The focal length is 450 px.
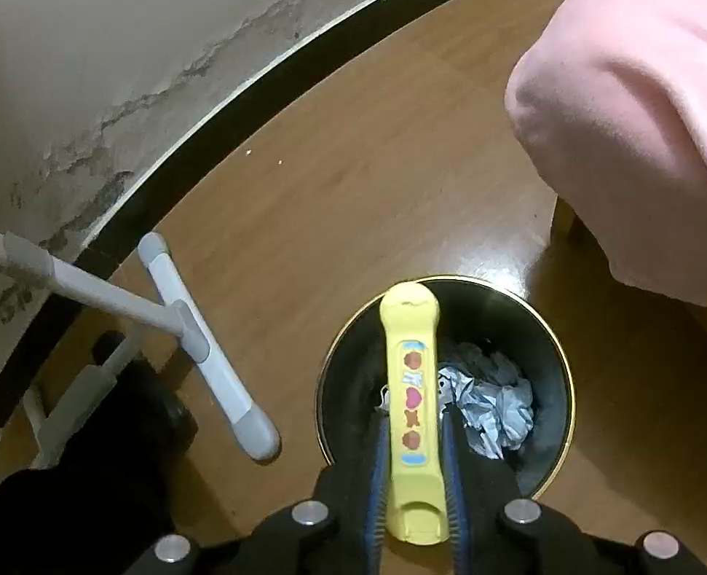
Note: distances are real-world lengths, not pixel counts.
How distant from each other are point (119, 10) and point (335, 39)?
1.461 feet

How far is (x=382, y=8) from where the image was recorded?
0.81m

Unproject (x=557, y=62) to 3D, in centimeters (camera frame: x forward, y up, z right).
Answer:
(25.3, 15.6, 13.1)

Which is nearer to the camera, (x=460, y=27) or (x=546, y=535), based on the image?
(x=546, y=535)

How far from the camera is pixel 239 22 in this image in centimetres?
68.7

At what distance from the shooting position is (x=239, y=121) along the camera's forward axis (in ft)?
2.76

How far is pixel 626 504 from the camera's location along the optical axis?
0.49 meters

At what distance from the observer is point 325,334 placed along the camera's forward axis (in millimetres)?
698

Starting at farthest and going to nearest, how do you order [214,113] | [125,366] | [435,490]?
[214,113] > [125,366] > [435,490]

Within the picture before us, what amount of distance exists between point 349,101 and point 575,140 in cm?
64.9

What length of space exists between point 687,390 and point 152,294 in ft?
3.12

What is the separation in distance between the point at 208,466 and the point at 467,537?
2.374 feet

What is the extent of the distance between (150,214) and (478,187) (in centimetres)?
64.4

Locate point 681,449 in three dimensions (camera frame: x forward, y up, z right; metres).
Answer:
(0.485, -0.230, 0.467)

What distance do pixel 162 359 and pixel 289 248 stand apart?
319 millimetres

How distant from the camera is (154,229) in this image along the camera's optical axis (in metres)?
0.89

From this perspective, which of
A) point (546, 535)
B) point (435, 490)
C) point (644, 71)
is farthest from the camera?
point (644, 71)

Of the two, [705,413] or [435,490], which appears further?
[705,413]

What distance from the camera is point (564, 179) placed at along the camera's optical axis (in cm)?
31.3

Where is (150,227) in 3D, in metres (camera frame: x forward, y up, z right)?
(0.877, 0.132, -0.434)

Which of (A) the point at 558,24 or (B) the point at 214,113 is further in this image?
(B) the point at 214,113

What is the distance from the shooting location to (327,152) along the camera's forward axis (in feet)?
2.66

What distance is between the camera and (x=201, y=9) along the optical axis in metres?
0.62
